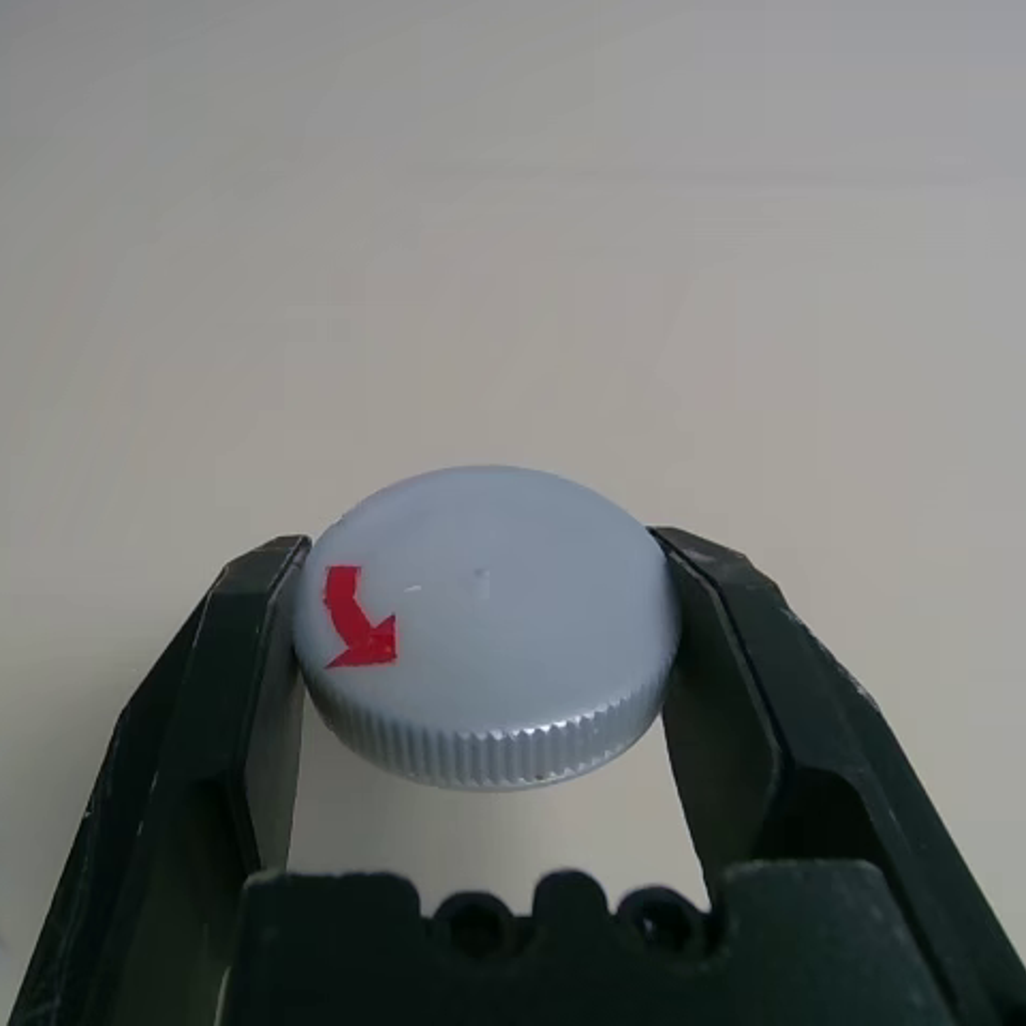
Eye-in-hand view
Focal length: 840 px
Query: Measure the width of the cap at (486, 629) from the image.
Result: roughly 48 millimetres
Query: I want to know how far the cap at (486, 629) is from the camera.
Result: roughly 102 millimetres
